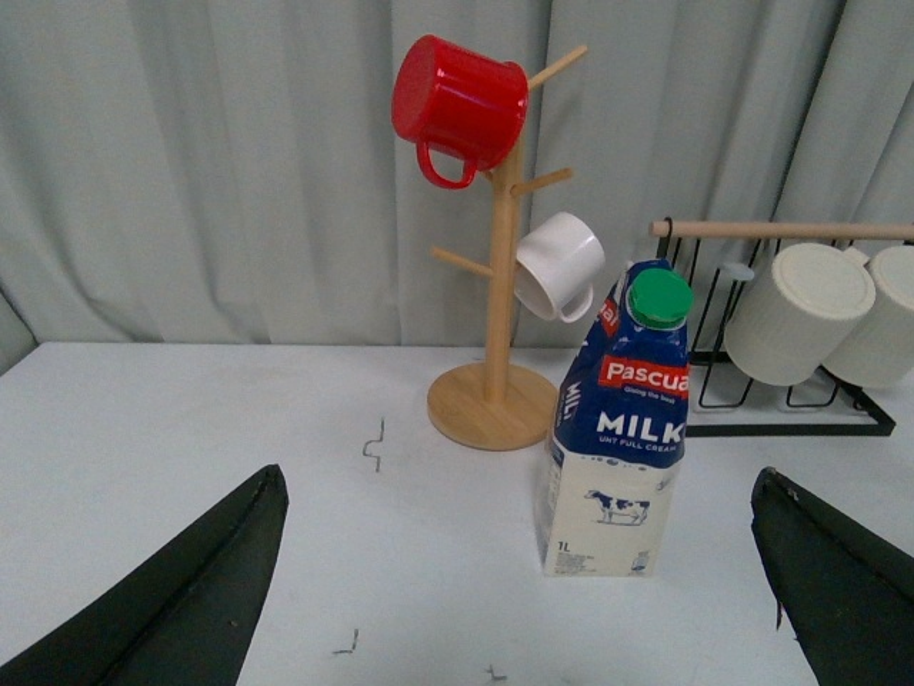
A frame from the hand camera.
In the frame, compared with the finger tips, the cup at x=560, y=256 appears higher.
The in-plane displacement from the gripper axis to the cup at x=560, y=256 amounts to 8cm right and 10cm down.
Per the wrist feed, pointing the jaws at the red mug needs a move up.
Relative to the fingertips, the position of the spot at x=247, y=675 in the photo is lower.
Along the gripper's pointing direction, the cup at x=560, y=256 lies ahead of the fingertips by 37cm.
